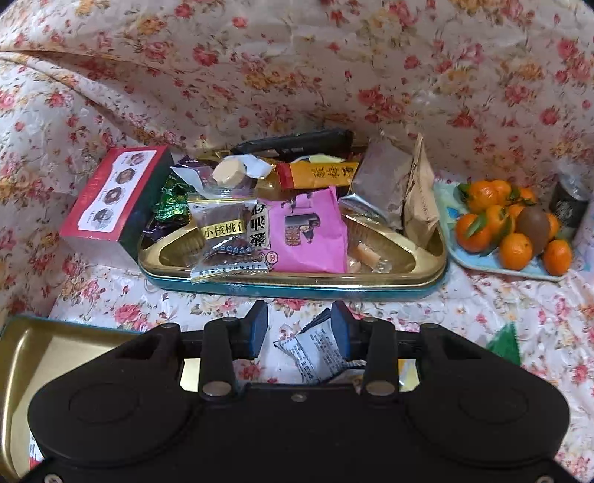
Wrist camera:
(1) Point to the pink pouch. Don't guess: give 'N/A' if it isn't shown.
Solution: [310, 232]
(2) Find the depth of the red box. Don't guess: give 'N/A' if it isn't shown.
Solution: 24.6 cm
